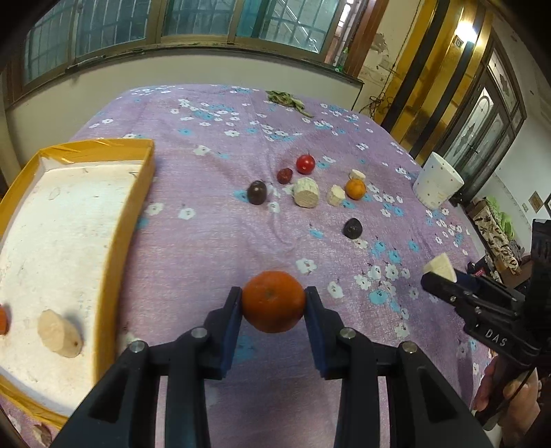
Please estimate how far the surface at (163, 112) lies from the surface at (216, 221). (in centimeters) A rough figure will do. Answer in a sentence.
The straight-line distance between the surface at (163, 112) and the surface at (216, 221) is 33 cm.
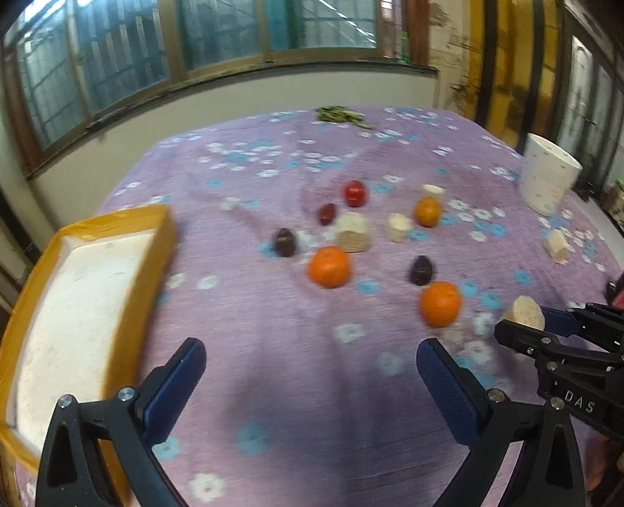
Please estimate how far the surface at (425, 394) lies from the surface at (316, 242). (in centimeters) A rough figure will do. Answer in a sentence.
The straight-line distance between the surface at (425, 394) and the surface at (316, 242) is 17 cm.
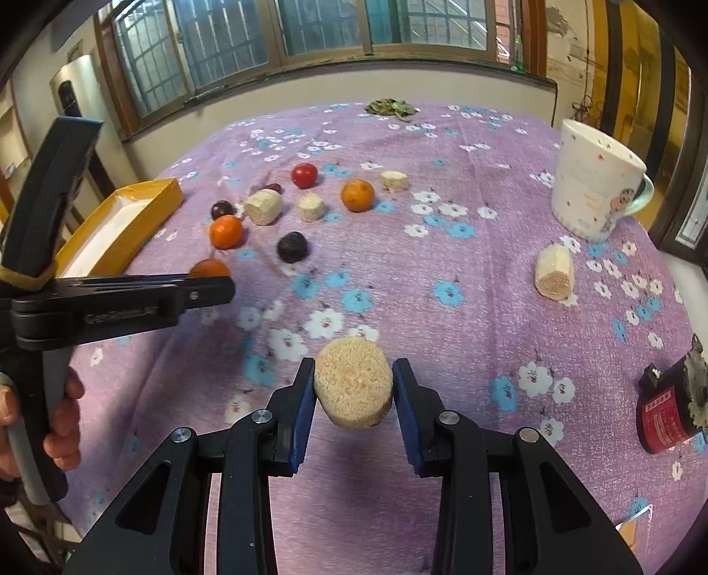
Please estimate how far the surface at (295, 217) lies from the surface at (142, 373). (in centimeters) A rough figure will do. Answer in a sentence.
The straight-line distance between the surface at (295, 217) and the surface at (142, 373) is 20 cm.
